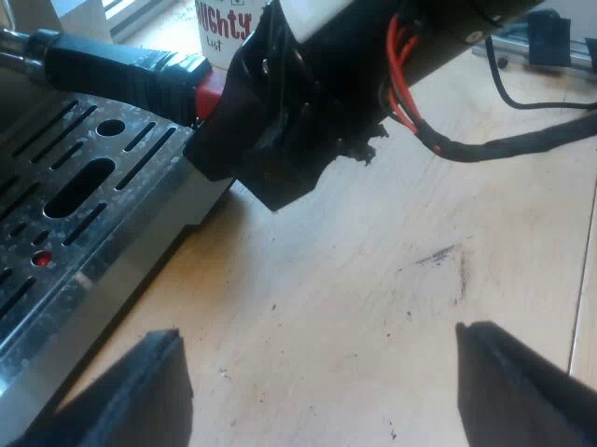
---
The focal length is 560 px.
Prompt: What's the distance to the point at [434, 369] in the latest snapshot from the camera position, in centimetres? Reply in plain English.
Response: 33.1 centimeters or so.

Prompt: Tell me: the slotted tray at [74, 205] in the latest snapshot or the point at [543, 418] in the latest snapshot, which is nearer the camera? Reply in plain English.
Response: I'd say the point at [543, 418] in the latest snapshot.

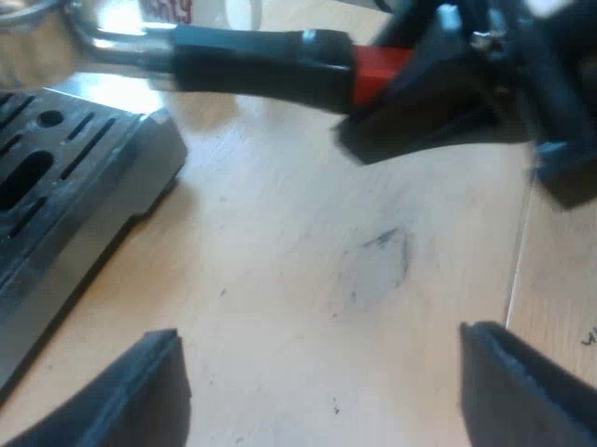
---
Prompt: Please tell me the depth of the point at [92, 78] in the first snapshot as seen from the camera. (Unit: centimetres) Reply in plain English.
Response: Around 25.4 centimeters.

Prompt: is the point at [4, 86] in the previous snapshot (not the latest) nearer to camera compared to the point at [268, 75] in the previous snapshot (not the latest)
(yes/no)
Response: No

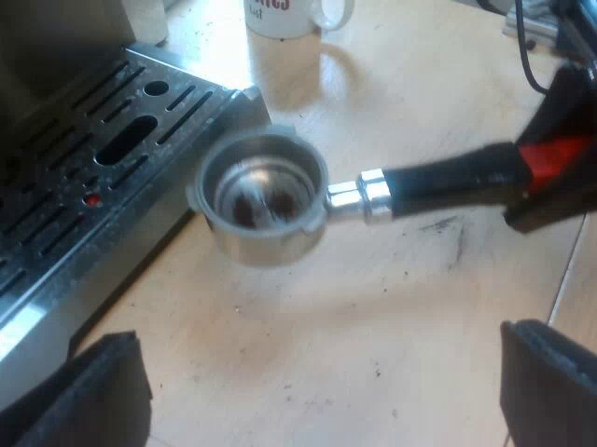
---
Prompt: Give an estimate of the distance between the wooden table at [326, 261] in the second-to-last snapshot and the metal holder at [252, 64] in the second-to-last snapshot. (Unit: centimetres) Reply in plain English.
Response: Just about 19.5 centimeters.

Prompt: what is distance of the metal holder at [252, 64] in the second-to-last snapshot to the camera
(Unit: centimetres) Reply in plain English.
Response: The depth is 21.6 centimeters.

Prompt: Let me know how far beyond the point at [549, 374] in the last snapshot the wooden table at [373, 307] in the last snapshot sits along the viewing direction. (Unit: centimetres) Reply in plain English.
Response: 28.5 centimeters behind.

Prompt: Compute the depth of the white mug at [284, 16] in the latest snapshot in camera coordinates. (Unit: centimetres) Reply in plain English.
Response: The depth is 55.6 centimeters.

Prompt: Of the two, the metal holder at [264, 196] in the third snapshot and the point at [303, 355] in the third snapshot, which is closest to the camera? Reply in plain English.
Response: It's the metal holder at [264, 196] in the third snapshot.

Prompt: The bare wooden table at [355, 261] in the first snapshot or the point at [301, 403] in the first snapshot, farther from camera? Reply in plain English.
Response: The bare wooden table at [355, 261] in the first snapshot, by depth.

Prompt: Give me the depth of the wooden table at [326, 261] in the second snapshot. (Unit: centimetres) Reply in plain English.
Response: Estimated at 38.9 centimeters.

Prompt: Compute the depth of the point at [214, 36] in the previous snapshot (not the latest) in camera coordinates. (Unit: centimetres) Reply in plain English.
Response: 21.7 centimeters from the camera.

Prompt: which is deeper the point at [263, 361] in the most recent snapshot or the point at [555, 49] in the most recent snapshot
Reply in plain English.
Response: That's the point at [555, 49] in the most recent snapshot.

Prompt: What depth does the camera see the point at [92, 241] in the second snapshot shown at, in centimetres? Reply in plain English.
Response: It's 34.2 centimeters away.

